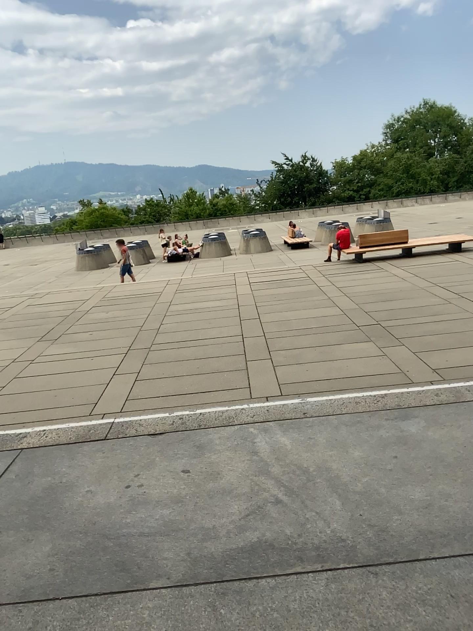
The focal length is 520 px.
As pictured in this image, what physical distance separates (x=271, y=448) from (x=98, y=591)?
1.26 meters

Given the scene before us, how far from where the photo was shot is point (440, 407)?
133 inches

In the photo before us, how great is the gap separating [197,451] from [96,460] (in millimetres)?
588

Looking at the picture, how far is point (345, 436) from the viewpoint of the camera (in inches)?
120

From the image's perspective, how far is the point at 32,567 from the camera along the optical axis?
7.14 ft

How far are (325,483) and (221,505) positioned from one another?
20.5 inches

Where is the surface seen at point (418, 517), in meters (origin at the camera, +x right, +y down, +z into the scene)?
(0.77, 0.87, 2.23)

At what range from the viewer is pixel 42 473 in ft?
9.72

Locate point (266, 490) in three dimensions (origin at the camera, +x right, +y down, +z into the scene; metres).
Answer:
(0.14, 0.87, 2.57)

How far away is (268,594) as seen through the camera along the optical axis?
6.22ft

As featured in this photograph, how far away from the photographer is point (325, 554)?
6.80ft

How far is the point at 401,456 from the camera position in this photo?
2756mm

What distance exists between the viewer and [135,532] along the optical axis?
7.68 feet

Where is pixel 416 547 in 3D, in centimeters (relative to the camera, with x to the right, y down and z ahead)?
(70, 92, 206)

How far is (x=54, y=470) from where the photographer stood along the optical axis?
9.76 ft
